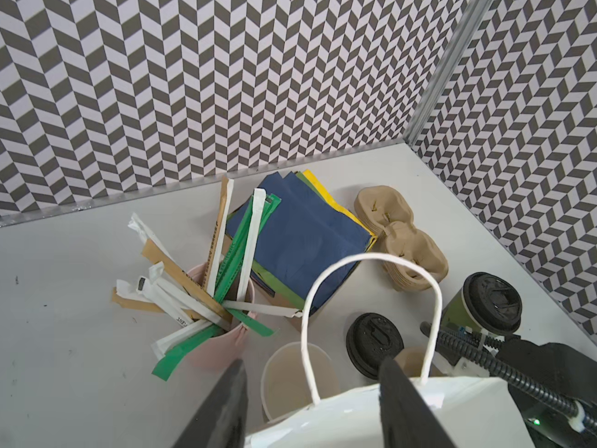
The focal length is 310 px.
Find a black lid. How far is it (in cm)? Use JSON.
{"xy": [373, 341], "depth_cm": 46.6}
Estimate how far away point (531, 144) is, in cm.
66.0
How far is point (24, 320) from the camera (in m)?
0.408
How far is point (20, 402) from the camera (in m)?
0.357
